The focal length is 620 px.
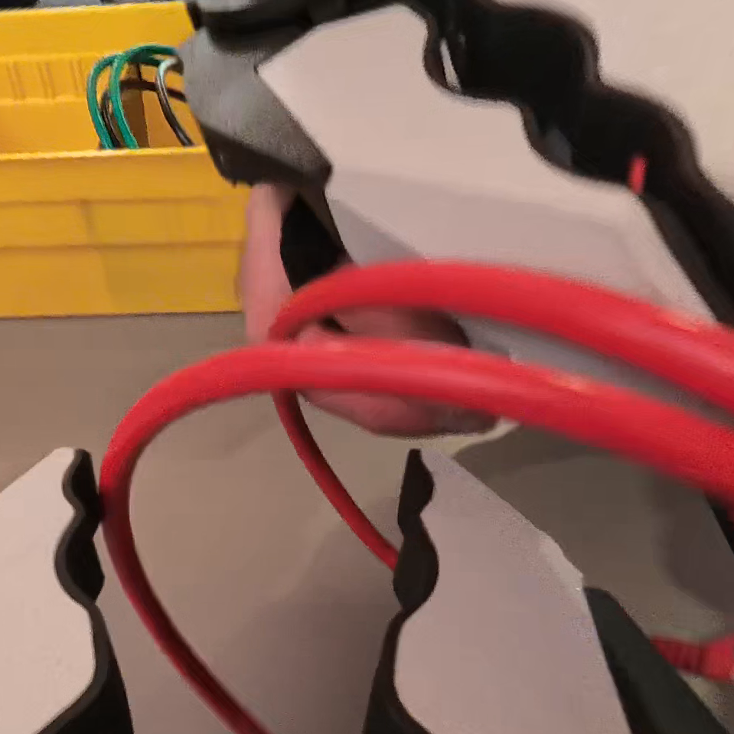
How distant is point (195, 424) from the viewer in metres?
0.317

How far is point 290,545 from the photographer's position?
26.7 cm

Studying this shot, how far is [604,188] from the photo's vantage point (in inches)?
3.21

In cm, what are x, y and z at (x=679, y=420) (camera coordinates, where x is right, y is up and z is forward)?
(2.5, -0.6, 5.9)

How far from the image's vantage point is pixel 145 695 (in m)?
0.208

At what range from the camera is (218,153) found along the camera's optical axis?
4.85 inches

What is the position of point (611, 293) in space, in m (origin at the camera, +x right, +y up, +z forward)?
(0.022, 0.006, 0.068)

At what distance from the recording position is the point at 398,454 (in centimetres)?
31.5

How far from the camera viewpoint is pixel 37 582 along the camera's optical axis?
7.6cm

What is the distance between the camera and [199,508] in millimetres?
277

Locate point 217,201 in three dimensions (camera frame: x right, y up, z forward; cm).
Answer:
(-8.1, 8.0, 33.4)

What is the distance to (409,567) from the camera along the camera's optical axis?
0.101m
